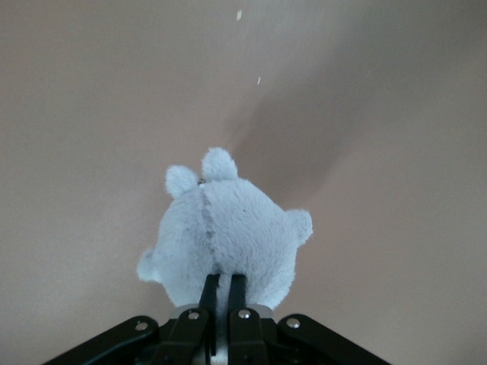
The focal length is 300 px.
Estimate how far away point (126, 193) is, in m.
0.292
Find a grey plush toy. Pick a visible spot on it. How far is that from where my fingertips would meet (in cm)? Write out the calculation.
Where the fingertips would meet: pixel (225, 290), depth ≈ 16.4 cm
Grey plush toy: pixel (224, 228), depth ≈ 15.3 cm
Ahead = object depth - fingertip depth = 15.3 - 16.4 = -1.1 cm
Right of the fingertips ≈ 0.0 cm
Down from the fingertips ≈ -3.6 cm
Straight-line distance = √(ahead² + right² + down²) = √((-1.1)² + 0.0² + (-3.6)²) = 3.8 cm
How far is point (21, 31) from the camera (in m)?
0.254
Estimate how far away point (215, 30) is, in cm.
25.9
